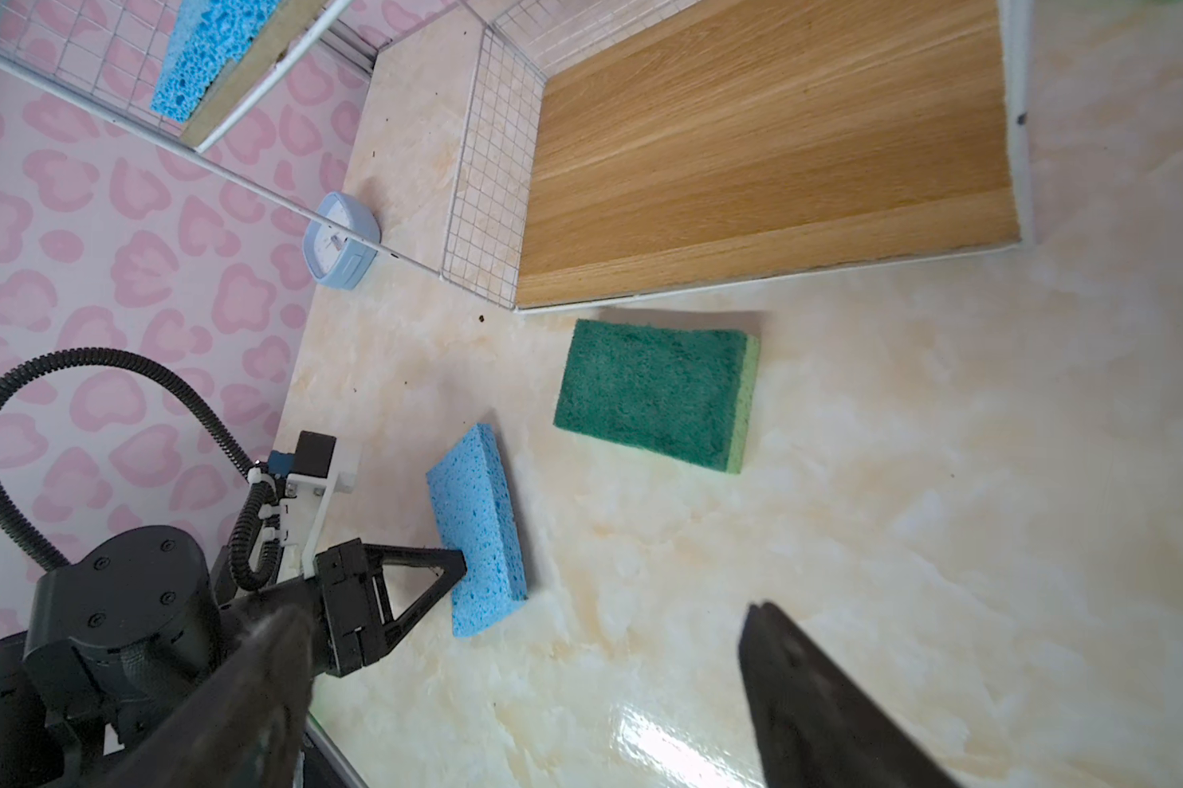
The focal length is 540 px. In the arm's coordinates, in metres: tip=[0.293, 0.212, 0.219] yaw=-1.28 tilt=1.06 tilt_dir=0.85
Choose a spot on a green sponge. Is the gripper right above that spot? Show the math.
Green sponge: at (657, 390)
Spot straight below the gripper: (850, 590)
Offset right in the picture ≈ -0.075 m
Offset up in the picture ≈ 0.095 m
Picture right, in the arm's axes = (cos(yaw), sin(yaw)) = (cos(-1.28), sin(-1.28)) = (0.287, -0.958)
Picture up, in the arm's axes = (-sin(yaw), cos(yaw)) = (0.958, 0.287)
Move = offset right × picture right + offset up × picture up = -0.075 × (0.287, -0.958) + 0.095 × (0.958, 0.287) = (0.069, 0.099) m
New position = tip + move = (0.293, 0.212) + (0.069, 0.099) = (0.362, 0.311) m
Distance to move = √(0.069² + 0.099²) = 0.121 m
Lined up (within 0.02 m)? 0.121 ≥ 0.02, so no
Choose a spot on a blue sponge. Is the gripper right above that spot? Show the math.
Blue sponge: at (471, 499)
Spot straight below the gripper: (850, 590)
Offset right in the picture ≈ -0.233 m
Offset up in the picture ≈ 0.048 m
Picture right, in the arm's axes = (cos(yaw), sin(yaw)) = (cos(-1.28), sin(-1.28)) = (0.287, -0.958)
Picture up, in the arm's axes = (-sin(yaw), cos(yaw)) = (0.958, 0.287)
Move = offset right × picture right + offset up × picture up = -0.233 × (0.287, -0.958) + 0.048 × (0.958, 0.287) = (-0.021, 0.237) m
New position = tip + move = (0.293, 0.212) + (-0.021, 0.237) = (0.272, 0.449) m
Distance to move = √((-0.021)² + 0.237²) = 0.238 m
Lined up (within 0.02 m)? 0.238 ≥ 0.02, so no
